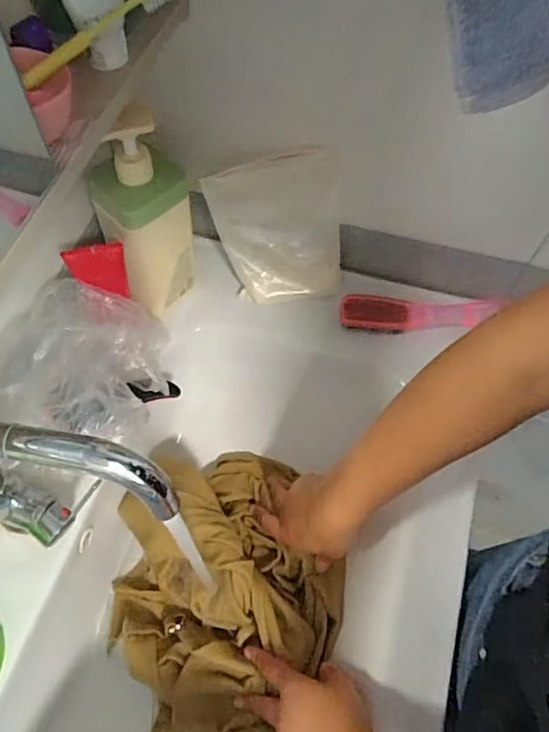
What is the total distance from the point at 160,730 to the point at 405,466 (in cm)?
37.4

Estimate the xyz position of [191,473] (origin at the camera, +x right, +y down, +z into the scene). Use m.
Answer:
(-0.098, 0.124, 0.623)

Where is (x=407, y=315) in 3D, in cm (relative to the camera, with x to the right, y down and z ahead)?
(14.4, -5.7, 63.7)

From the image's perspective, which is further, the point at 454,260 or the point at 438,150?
the point at 454,260

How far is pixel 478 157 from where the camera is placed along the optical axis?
1.736 feet

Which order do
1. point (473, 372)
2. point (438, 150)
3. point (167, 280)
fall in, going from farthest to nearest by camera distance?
1. point (167, 280)
2. point (438, 150)
3. point (473, 372)

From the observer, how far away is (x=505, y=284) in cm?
62.5

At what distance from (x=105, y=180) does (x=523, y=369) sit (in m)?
0.409

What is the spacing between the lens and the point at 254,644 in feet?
1.824

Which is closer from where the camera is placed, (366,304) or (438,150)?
(438,150)

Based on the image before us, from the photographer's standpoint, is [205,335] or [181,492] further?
[205,335]

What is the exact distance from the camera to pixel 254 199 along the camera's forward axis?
0.570 metres

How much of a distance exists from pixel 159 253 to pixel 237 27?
0.735 feet

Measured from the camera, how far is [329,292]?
0.663 metres

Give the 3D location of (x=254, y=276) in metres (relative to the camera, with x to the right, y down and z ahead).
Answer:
(-0.027, -0.104, 0.638)

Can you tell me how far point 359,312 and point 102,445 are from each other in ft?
1.252

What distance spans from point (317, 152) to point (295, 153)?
22 millimetres

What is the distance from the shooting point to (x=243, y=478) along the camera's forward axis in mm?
652

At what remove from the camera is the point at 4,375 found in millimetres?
476

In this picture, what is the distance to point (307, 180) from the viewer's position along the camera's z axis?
1.831 ft

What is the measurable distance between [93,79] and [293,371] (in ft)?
1.312

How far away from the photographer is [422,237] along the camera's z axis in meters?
0.616

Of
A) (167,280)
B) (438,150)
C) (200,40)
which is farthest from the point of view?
(167,280)
